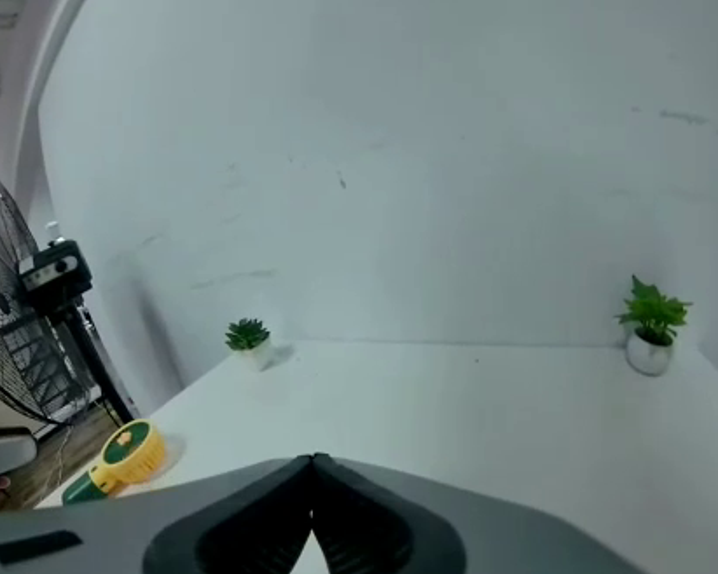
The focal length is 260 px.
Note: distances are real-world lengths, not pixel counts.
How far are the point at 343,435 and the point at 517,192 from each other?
0.344 metres

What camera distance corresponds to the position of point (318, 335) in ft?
1.526

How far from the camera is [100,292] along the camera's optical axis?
840 millimetres

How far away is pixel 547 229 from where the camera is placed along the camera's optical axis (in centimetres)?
30.1

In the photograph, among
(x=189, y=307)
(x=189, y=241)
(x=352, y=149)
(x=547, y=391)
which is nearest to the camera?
(x=547, y=391)

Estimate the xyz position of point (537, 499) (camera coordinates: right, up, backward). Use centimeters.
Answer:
(14.4, -15.4, -14.7)

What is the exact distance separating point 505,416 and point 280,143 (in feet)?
1.541

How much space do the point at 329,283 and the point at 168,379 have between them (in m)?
0.819

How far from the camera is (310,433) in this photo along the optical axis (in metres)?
0.253

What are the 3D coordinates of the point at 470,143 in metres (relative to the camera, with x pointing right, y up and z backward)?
(0.138, 0.176, -0.306)

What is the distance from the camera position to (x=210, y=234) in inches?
19.36

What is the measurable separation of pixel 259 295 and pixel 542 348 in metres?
0.480

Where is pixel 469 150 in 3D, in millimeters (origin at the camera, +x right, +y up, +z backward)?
(137, 168, -310)

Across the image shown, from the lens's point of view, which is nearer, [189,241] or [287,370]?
[287,370]

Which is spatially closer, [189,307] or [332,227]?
[332,227]

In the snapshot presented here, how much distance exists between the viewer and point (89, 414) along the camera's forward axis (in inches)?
63.49

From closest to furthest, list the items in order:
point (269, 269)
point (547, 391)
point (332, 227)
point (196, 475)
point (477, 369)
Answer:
1. point (196, 475)
2. point (547, 391)
3. point (477, 369)
4. point (332, 227)
5. point (269, 269)

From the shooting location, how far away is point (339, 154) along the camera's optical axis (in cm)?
36.4

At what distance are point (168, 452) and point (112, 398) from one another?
0.563 meters

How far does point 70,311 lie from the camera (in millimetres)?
452

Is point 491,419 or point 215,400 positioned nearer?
point 491,419

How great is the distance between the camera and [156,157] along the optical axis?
48.6 cm

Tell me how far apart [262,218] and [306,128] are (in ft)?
0.541
